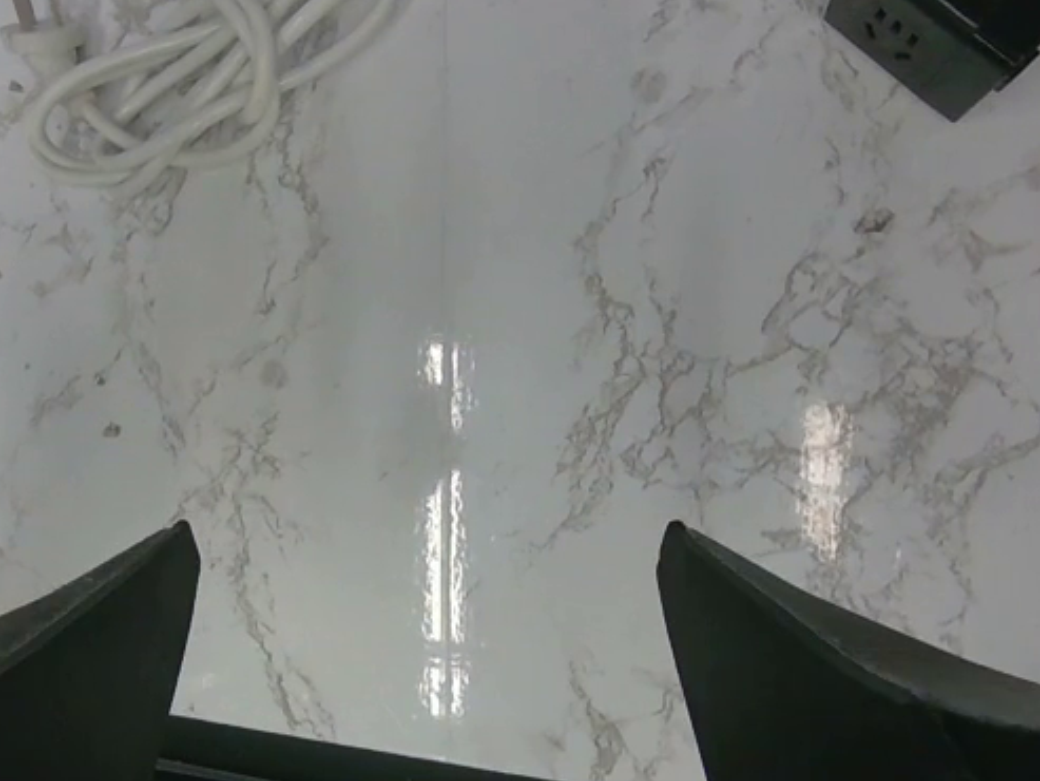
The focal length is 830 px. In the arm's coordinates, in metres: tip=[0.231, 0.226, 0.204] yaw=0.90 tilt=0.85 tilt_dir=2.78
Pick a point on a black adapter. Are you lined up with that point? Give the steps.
Black adapter: pixel (952, 5)
Spot straight below the gripper: (589, 450)
Error right in the picture ≈ 0.111 m
Error up in the picture ≈ 0.133 m
Picture right, in the arm's axes = (cos(yaw), sin(yaw)) = (cos(0.90), sin(0.90)) = (0.622, 0.783)
Picture up, in the arm's axes = (-sin(yaw), cos(yaw)) = (-0.783, 0.622)
Move = error right · picture right + error up · picture up = 0.111 · (0.622, 0.783) + 0.133 · (-0.783, 0.622) = (-0.035, 0.170) m
Target = tip + move = (0.231, 0.226) + (-0.035, 0.170) = (0.196, 0.396) m
Distance to move = √((-0.035)² + 0.170²) = 0.174 m
Lined up (within 0.02 m)? 0.174 ≥ 0.02, so no
